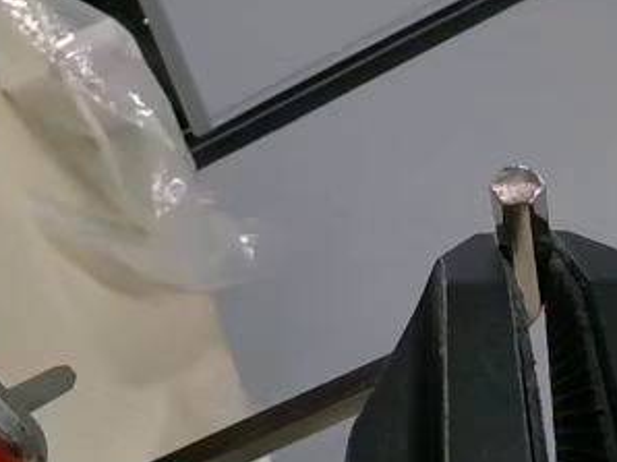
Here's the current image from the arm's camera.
Query: How much distance separates the camera from the loose hex key at pixel (232, 444)? Round it.
Result: About 11 centimeters
Query: Tell me the distance from the viewpoint to the surface at (160, 367). Round it.
Result: About 54 centimeters
Query: farther from camera: the surface at (177, 243) or the surface at (363, 69)?
Result: The surface at (363, 69)
Query: How far is the surface at (361, 423) from me, looking through this camera? Round it.
Result: About 7 centimeters
Query: If you measured from the camera, would the surface at (106, 98) or the surface at (477, 282) be closer?
Result: The surface at (477, 282)
